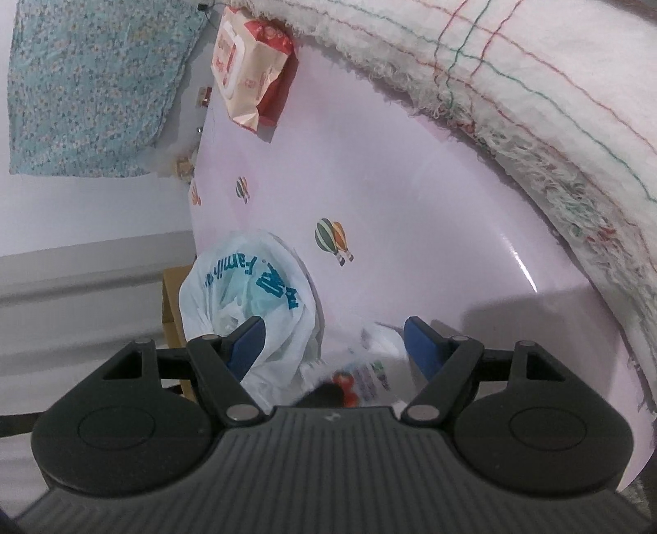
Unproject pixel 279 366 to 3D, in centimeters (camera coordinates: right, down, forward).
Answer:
(-4.9, 9.6, 26.1)

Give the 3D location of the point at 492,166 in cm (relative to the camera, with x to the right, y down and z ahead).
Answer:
(8.8, -5.1, 14.8)

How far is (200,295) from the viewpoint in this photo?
0.339 meters

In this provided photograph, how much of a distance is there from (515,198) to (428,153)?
6.3cm

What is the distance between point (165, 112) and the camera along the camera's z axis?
1455mm

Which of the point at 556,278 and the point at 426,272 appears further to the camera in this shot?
the point at 426,272

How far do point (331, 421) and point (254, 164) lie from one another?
1.266 feet

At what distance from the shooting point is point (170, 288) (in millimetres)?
431

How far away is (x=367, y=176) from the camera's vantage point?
0.735 ft

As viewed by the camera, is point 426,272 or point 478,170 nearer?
point 478,170

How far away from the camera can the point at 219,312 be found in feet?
1.013

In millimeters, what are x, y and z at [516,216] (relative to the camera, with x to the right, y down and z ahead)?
(98, -23, 142)

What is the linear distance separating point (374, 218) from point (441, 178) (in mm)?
66

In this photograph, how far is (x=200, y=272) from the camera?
0.348 metres

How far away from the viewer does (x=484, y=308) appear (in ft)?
0.544

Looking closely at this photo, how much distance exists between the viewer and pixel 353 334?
261 mm

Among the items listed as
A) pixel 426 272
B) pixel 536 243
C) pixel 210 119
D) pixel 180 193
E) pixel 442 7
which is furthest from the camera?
pixel 180 193

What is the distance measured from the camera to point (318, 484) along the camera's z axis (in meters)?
0.038

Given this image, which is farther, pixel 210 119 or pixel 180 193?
pixel 180 193

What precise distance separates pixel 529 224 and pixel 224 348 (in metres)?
0.155

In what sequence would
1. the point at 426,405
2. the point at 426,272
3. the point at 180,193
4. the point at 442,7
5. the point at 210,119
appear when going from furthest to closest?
the point at 180,193 > the point at 210,119 > the point at 426,272 > the point at 442,7 > the point at 426,405

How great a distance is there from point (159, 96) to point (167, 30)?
0.409 m

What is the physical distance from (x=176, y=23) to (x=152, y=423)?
1.774m
